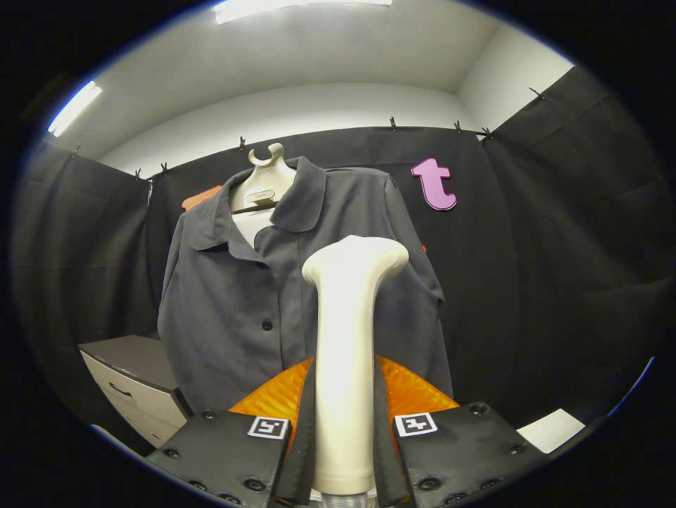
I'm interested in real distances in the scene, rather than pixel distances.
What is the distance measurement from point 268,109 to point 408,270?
162.6 cm

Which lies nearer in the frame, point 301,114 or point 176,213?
point 176,213

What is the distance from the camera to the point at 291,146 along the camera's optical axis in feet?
3.416

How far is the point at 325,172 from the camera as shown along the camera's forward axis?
1.160 ft

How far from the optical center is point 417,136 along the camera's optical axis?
1044 mm

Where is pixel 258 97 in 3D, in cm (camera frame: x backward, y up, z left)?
(-129.9, 137.7, 61.8)

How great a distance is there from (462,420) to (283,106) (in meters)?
1.766

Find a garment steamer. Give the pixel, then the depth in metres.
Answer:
(347,339), 0.117 metres

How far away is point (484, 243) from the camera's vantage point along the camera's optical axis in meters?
0.912

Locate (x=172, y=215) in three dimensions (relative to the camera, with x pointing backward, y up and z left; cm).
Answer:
(-104.7, 25.9, 93.2)

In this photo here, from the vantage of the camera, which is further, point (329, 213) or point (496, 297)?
point (496, 297)

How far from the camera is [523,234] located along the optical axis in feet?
2.766

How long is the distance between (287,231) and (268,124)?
1.302 metres

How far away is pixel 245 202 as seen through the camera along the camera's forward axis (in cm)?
36.4

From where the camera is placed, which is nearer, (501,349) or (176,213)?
(501,349)

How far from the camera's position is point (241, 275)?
12.43 inches

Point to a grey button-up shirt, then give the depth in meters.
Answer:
(240, 297), 0.309 meters

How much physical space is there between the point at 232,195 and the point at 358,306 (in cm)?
35.2

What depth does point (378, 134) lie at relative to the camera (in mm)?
1045

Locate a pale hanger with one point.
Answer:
[264,180]
